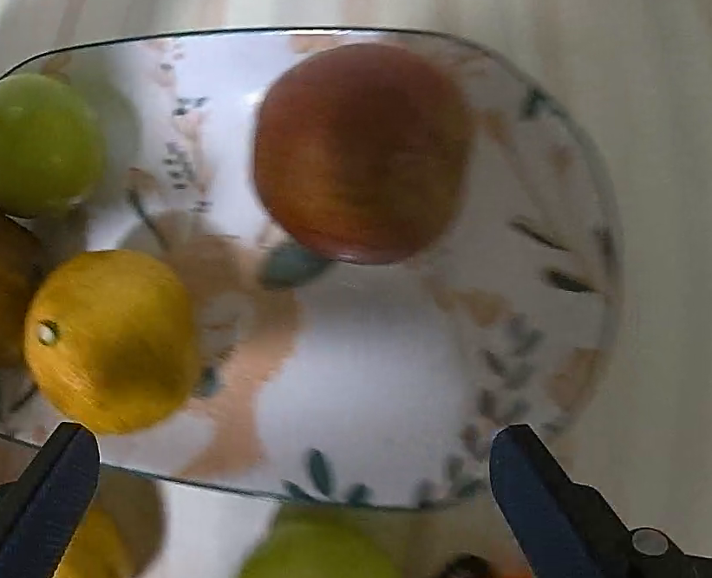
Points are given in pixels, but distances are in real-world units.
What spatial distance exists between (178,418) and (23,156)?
0.345 ft

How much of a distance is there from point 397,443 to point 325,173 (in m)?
0.088

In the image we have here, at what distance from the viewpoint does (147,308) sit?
0.459 feet

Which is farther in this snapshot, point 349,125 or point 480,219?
point 480,219

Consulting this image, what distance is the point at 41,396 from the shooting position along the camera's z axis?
6.98 inches

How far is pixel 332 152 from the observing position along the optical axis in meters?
0.131

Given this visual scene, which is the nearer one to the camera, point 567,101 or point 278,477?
point 278,477

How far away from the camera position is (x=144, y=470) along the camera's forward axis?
15.7 centimetres

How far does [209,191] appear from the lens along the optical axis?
0.191 m

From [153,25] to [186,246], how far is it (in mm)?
111

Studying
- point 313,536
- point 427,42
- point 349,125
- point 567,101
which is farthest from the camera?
point 567,101

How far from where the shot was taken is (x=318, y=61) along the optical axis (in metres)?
0.133

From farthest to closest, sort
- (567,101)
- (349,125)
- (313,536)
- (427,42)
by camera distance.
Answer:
1. (567,101)
2. (427,42)
3. (313,536)
4. (349,125)

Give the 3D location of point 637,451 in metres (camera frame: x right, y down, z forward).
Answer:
(0.108, 0.061, 0.177)

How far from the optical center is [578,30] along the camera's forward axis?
0.651 ft

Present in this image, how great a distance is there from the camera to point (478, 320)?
0.178 metres

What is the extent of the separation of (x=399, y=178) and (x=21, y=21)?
9.19 inches

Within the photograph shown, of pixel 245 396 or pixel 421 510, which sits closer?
pixel 421 510

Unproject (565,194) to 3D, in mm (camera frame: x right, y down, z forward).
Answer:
(70, -31, 168)

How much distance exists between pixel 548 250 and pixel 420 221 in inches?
2.31

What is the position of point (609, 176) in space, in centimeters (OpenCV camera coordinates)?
(10.0, -4.3, 19.0)

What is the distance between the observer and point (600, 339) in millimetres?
154

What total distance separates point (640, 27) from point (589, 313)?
142 mm
